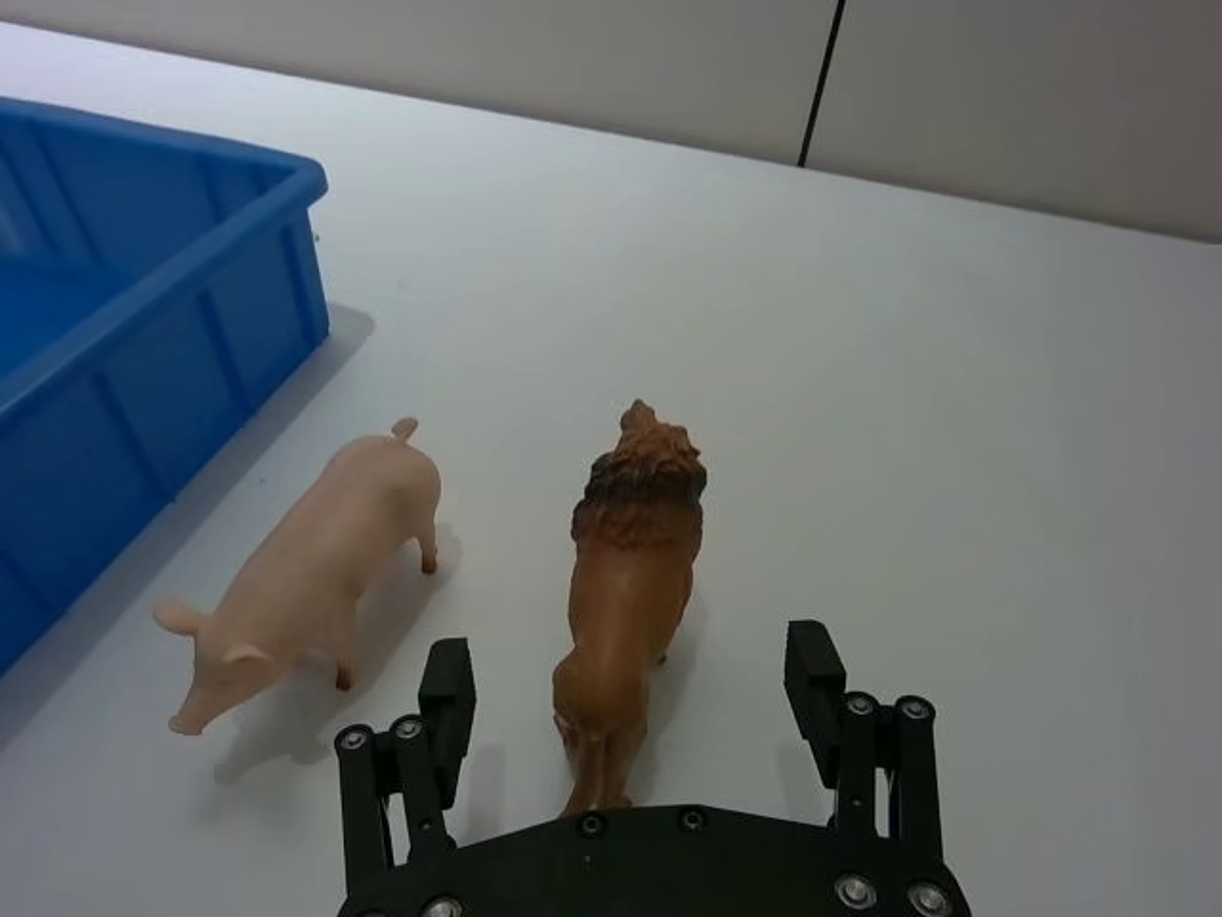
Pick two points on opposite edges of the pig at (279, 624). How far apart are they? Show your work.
Real size ≈ 8.7 cm
Opposite edges: (171, 720), (439, 485)
Size in the image = √((439 - 171)² + (720 - 485)²) = 356 px
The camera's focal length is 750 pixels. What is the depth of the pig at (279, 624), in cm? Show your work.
Distance = focal length × real size / size in the image = 750 × 8.7 / 356 = 18.3 cm
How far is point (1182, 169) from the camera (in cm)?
42.2
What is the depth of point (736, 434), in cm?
29.7
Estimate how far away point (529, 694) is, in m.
0.211
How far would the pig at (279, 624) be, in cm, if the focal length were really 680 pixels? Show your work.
Distance = focal length × real size / size in the image = 680 × 8.7 / 356 = 16.6 cm
